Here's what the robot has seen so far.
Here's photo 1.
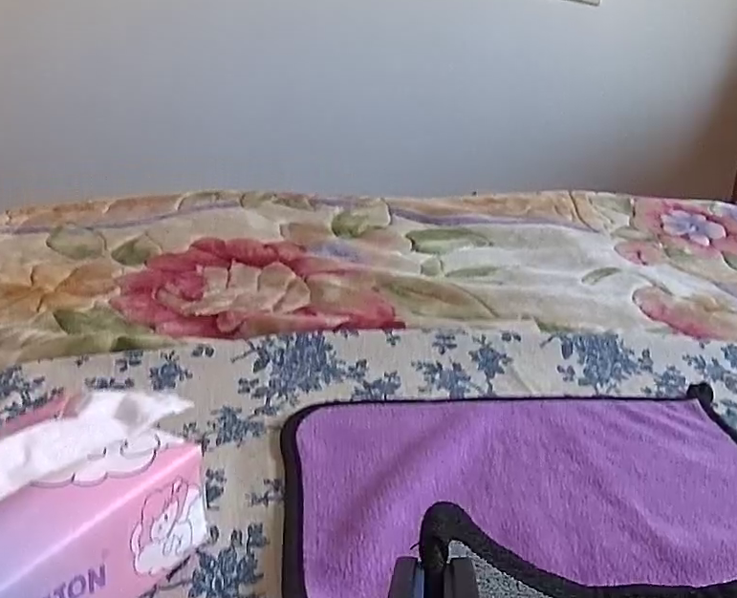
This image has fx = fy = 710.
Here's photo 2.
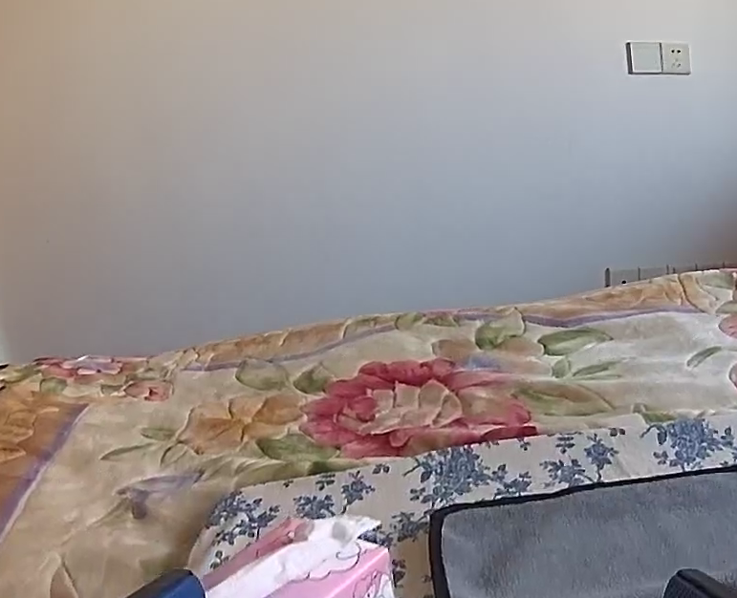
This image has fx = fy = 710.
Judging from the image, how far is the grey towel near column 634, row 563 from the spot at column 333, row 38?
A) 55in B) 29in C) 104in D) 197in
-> A
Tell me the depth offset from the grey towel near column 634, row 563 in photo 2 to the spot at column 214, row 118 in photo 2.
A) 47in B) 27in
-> A
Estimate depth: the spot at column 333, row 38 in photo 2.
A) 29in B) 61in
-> B
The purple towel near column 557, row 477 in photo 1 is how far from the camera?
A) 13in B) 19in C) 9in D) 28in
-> A
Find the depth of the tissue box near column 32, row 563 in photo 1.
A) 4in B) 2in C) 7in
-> C
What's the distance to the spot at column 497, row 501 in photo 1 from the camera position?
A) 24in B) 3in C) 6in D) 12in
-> D
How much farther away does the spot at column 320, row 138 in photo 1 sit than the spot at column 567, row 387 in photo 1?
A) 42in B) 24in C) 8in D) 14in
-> A
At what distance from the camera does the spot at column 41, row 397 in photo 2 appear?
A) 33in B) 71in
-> A
